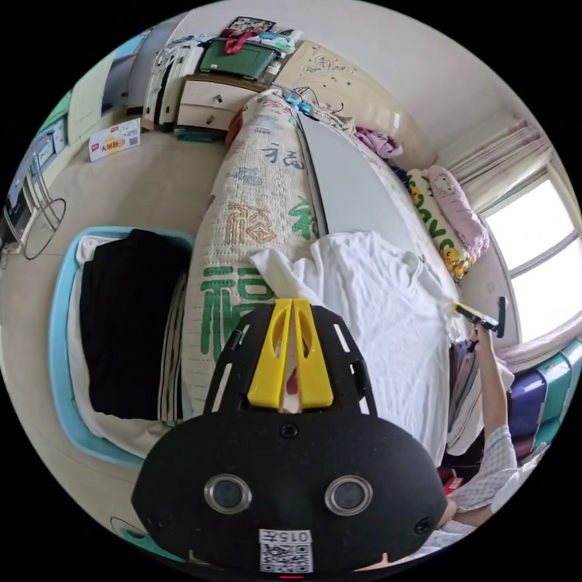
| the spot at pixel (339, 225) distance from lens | 285 mm |
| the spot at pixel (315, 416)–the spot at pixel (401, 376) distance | 275 mm |
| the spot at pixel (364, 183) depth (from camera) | 480 mm |
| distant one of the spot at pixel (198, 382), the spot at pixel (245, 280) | the spot at pixel (245, 280) |
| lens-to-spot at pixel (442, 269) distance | 784 mm |
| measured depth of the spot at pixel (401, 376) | 237 mm |
